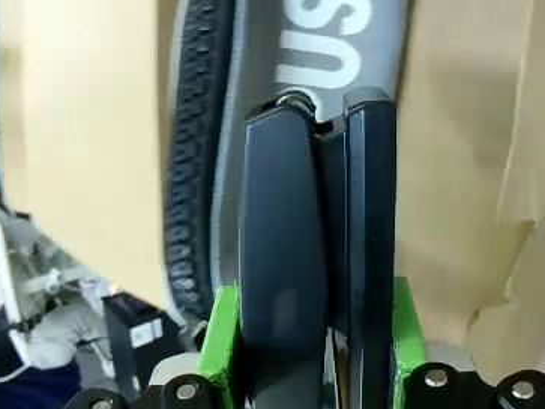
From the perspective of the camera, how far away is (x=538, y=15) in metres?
0.117

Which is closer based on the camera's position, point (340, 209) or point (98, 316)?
point (340, 209)

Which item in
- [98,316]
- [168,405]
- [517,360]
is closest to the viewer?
[168,405]

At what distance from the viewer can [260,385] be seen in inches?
5.15

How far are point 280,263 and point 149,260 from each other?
202mm

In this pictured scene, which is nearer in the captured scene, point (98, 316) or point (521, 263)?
point (521, 263)

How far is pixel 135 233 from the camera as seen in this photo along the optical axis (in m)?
0.307

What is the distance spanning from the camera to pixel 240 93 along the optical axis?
0.681 ft

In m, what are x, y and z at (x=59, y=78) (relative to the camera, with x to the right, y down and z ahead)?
(-0.137, -0.079, 0.326)

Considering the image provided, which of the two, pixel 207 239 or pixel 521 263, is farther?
pixel 207 239

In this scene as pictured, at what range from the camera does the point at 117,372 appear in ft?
6.514

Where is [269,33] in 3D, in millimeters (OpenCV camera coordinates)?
(-1, -70, 216)

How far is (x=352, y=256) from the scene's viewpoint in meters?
0.116

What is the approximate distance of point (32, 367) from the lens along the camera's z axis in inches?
91.82

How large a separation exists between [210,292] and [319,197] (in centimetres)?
11.7

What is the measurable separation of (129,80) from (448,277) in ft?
0.625

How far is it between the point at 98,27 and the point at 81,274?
1.938 metres

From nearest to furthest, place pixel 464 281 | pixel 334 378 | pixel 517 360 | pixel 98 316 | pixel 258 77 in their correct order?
pixel 334 378
pixel 517 360
pixel 258 77
pixel 464 281
pixel 98 316

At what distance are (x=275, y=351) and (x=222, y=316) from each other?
18mm

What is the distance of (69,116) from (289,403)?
257 mm

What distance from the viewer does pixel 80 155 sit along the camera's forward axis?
1.075 feet

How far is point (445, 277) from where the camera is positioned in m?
0.260

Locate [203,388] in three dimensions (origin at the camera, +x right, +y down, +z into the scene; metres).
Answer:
(-0.015, 0.039, 0.110)
